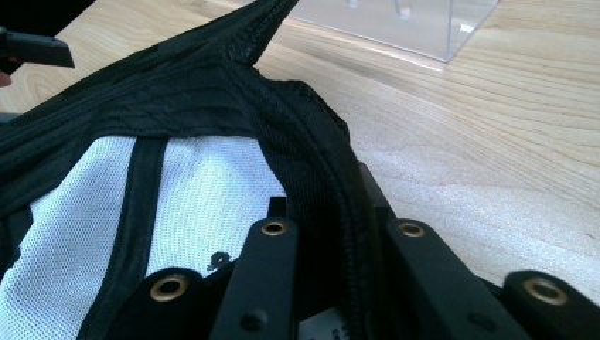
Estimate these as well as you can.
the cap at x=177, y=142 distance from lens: 19 centimeters.
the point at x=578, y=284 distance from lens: 12 centimeters.
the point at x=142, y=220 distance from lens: 17 centimeters.
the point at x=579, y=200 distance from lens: 13 centimeters.
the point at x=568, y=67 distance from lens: 16 centimeters.
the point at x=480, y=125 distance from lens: 16 centimeters.
